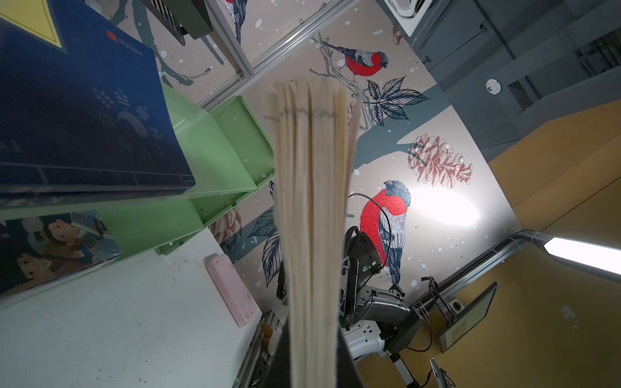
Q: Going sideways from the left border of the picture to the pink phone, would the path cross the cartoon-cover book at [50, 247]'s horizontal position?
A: yes
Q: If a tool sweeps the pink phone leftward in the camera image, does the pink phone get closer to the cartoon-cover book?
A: yes
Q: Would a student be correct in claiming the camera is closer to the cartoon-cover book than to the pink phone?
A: yes
